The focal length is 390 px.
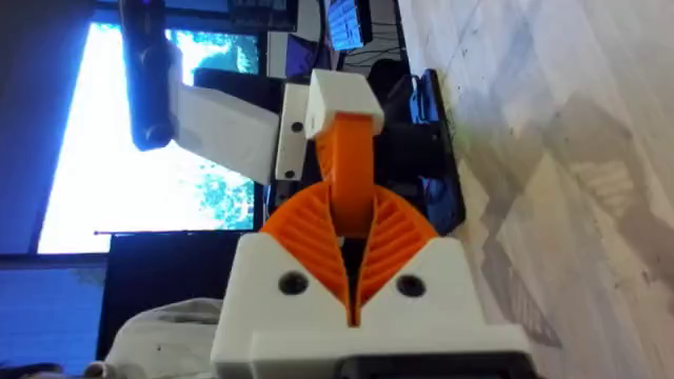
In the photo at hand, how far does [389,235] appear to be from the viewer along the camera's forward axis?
0.14 m

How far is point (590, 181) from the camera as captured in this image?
8.57 inches

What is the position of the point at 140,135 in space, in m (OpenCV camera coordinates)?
(-0.149, -0.036, 0.285)

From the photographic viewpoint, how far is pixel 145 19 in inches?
10.94

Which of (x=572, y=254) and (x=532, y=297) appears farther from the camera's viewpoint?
(x=532, y=297)

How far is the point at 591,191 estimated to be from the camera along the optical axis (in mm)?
218

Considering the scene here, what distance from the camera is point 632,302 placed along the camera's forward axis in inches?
7.81

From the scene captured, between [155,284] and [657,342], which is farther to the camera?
[155,284]

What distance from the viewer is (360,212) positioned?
0.16 meters

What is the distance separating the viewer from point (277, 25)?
3.238 feet

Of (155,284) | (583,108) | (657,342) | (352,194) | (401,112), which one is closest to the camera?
(352,194)

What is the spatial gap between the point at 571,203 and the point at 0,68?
194.8 centimetres

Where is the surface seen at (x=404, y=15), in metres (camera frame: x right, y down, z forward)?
(0.075, -0.200, 0.456)

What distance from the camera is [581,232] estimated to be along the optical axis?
225 millimetres

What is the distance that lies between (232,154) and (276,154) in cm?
3.8

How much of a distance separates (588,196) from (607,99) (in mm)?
54

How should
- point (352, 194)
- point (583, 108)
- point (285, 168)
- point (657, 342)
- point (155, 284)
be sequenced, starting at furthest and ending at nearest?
point (155, 284) > point (285, 168) > point (583, 108) > point (657, 342) > point (352, 194)

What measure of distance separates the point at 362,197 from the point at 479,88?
207 millimetres

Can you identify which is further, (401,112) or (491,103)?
(401,112)

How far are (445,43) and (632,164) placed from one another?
0.22m

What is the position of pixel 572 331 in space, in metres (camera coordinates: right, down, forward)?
(0.142, 0.091, 0.237)

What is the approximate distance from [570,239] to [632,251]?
0.128 feet

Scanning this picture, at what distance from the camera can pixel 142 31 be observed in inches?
10.90
